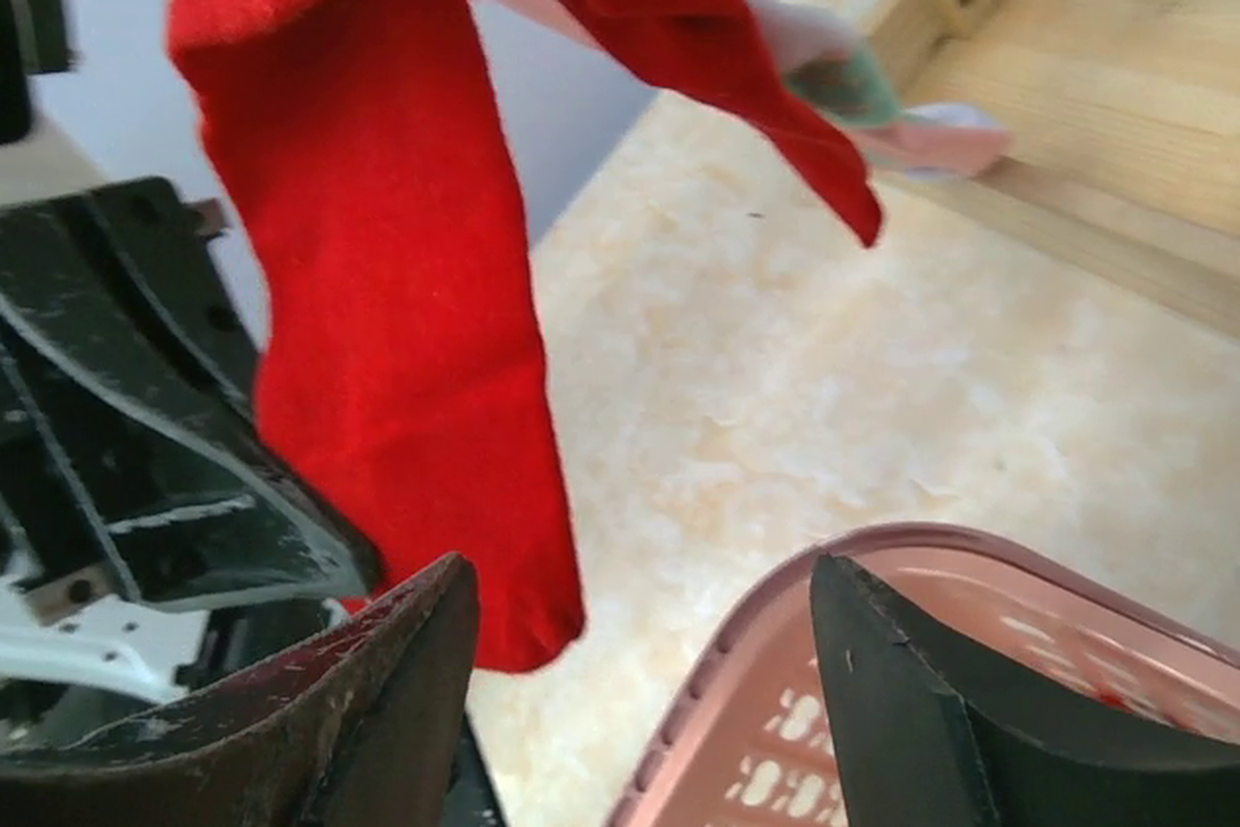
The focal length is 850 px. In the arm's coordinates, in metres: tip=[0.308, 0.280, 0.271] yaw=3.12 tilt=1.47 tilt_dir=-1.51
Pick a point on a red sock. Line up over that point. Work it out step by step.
Red sock: pixel (332, 63)
Where the gripper would land: (1059, 798)
Offset right in the picture: about -0.021 m
Offset up in the picture: about 0.081 m
Picture right, in the arm's axes = (cos(yaw), sin(yaw)) = (cos(3.12), sin(3.12)) = (-1.000, 0.022)
Picture up, in the arm's axes = (-sin(yaw), cos(yaw)) = (-0.022, -1.000)
Move = offset right * picture right + offset up * picture up = -0.021 * (-1.000, 0.022) + 0.081 * (-0.022, -1.000) = (0.019, -0.081) m
New position = tip + move = (0.308, 0.280) + (0.019, -0.081) = (0.327, 0.199) m
Distance to move = sqrt(0.019^2 + (-0.081)^2) = 0.083 m
Lined up to begin with (within 0.02 m)? 0.083 >= 0.02, so no
